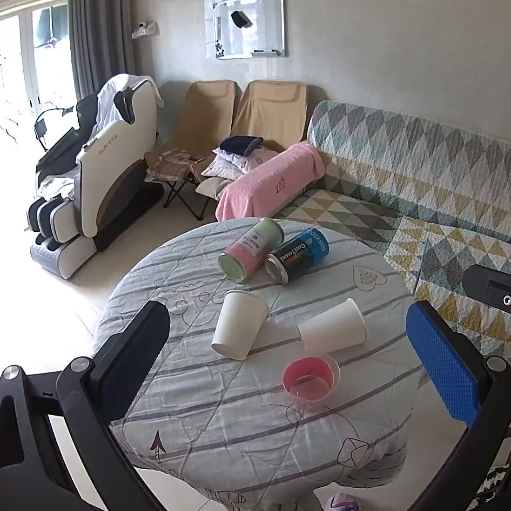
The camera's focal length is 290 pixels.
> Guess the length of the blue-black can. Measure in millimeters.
121mm
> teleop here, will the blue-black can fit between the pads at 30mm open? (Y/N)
N
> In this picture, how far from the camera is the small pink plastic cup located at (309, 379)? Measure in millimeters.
347mm
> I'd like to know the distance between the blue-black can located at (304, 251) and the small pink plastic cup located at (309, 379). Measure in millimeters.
221mm
